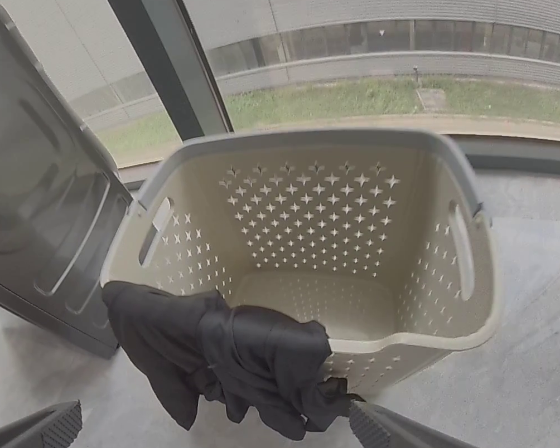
<question>Compare point <445, 124> with point <307, 424>: which one is closer to the camera? Answer in a sentence.</question>
<answer>Point <307, 424> is closest.</answer>
<question>Please verify whether the lens is less than 300 millimeters from point <195, 128>. Return a boolean.</question>
<answer>False</answer>
<question>What distance separates point <163, 253> from the camera (mm)? Tell me briefly.</question>
<answer>Looks like 387 millimeters.</answer>
